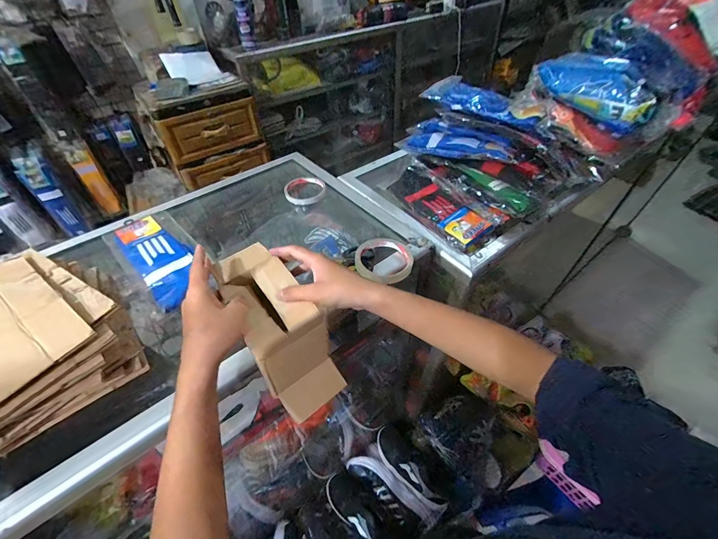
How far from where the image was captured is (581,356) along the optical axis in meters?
1.310

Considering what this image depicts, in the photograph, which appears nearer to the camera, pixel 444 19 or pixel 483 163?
pixel 483 163

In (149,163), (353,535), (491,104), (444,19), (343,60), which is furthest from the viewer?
(444,19)

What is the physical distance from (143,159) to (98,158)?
7.15 inches

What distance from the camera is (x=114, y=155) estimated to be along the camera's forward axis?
1.526m

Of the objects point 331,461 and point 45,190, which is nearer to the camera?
point 331,461

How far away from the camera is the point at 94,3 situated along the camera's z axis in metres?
1.275

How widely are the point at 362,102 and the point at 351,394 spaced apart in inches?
69.24

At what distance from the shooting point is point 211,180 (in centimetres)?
154.9

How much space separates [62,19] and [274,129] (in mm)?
885

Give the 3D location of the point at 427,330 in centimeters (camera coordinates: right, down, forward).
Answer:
(8.1, 7.2, 38.2)

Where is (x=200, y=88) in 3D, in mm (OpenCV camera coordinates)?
(-682, -778, 1403)

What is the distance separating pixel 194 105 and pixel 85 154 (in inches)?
23.87

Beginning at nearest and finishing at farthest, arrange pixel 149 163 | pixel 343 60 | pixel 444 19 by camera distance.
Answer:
pixel 149 163
pixel 343 60
pixel 444 19

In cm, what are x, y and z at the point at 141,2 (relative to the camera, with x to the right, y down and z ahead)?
(-90.0, -110.4, 134.4)

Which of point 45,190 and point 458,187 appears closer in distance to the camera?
point 458,187

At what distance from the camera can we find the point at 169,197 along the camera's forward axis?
1.500m

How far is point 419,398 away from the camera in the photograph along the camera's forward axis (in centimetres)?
106.2

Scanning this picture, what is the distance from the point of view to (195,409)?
287mm

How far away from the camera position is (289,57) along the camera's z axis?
1.707m

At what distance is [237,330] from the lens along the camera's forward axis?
342 mm

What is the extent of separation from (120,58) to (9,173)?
2.219ft

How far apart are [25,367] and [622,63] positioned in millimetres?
1130
